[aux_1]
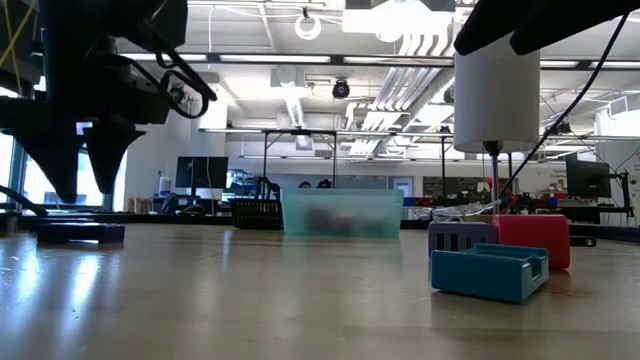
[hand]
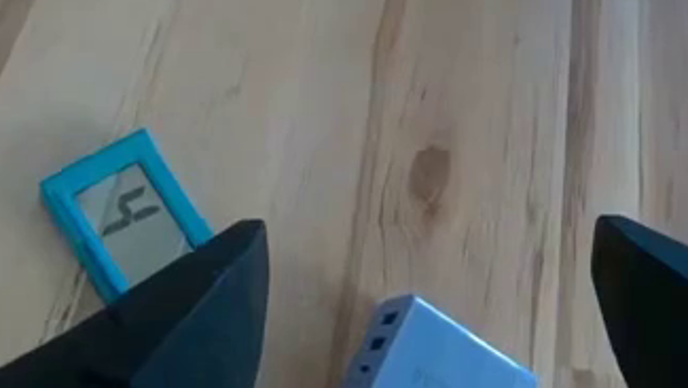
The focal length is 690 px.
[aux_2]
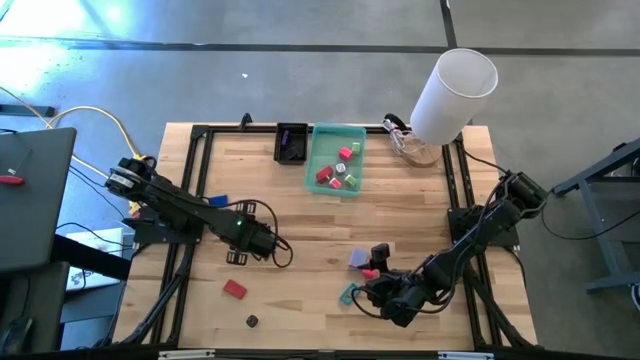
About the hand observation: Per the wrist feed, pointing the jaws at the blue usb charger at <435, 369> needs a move down.
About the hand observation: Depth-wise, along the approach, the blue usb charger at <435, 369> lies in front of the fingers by 8.1 centimetres.
